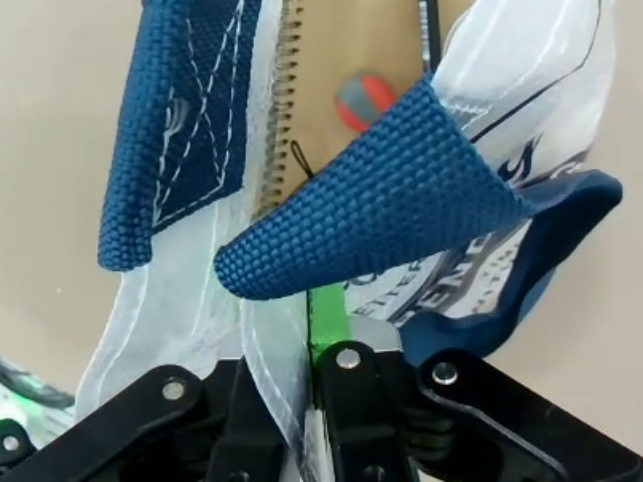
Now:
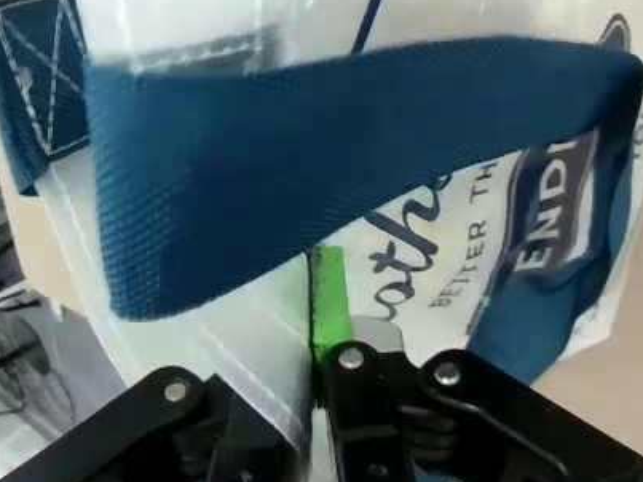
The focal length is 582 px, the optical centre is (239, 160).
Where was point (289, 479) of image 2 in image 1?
on the gripper
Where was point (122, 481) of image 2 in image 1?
on the gripper
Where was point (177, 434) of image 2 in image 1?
on the gripper
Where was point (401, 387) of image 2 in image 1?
on the gripper
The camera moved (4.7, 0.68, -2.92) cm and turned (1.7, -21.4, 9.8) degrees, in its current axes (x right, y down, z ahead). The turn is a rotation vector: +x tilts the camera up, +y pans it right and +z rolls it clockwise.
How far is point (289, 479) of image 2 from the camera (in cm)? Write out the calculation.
Match in image 1: it moves with the camera, so can't triangulate
Depth: about 8.0 cm
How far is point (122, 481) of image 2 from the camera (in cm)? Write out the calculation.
Match in image 1: it moves with the camera, so can't triangulate
Depth: about 8.2 cm
